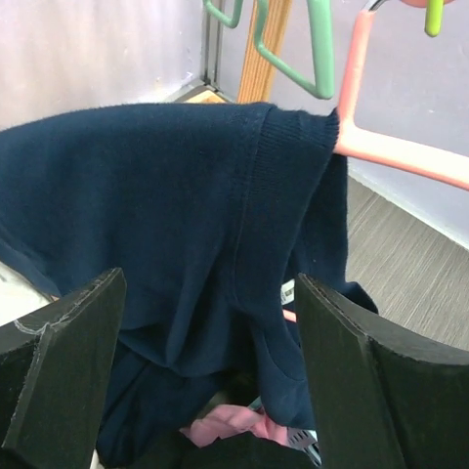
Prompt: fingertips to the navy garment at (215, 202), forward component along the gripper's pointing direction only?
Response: 0.017 m

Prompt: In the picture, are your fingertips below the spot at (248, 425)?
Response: no

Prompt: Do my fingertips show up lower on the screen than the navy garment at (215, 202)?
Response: yes

